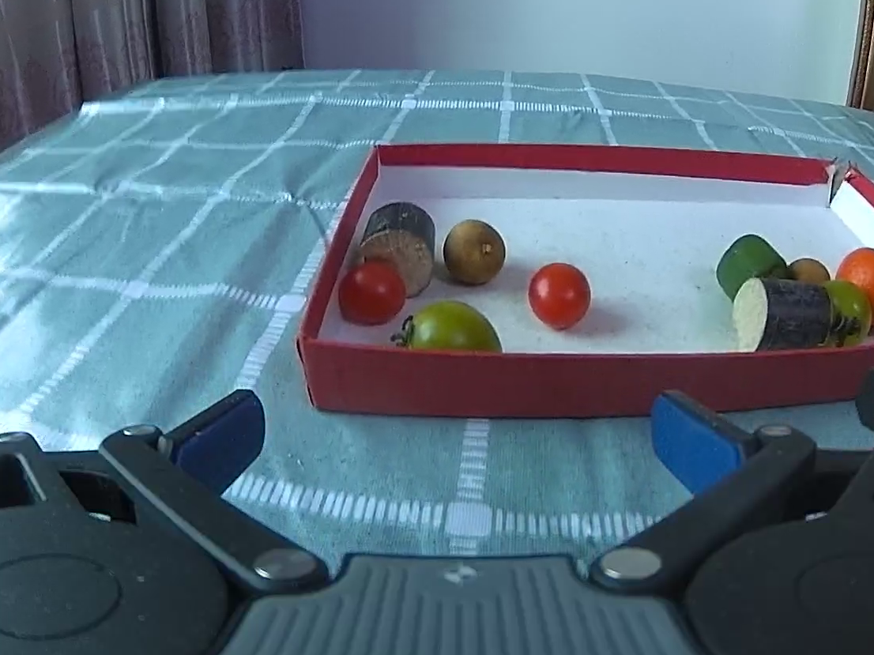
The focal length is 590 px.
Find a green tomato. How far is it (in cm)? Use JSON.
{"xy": [446, 324], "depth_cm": 20.4}
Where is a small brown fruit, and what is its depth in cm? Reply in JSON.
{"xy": [473, 249], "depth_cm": 26.5}
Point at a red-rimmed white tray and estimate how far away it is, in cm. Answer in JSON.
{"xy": [644, 220], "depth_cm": 33.4}
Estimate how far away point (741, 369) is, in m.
0.187
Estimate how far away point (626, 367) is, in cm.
18.7
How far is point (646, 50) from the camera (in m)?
1.100
